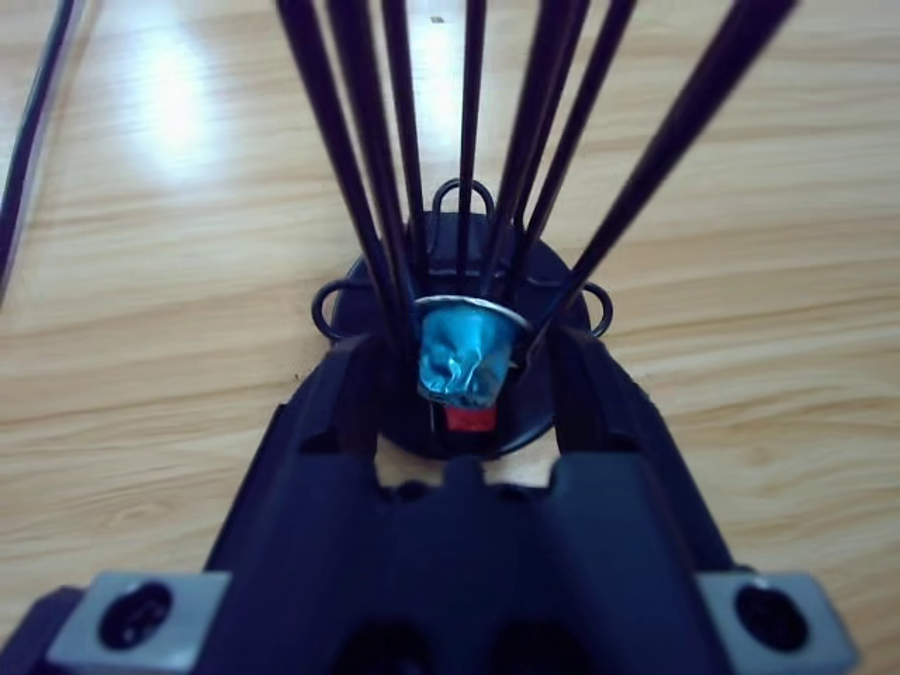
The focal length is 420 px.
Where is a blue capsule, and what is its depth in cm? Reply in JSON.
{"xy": [464, 350], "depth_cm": 10.6}
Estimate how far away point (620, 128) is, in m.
0.22
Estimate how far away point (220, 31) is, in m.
0.22
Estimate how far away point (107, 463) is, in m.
0.16
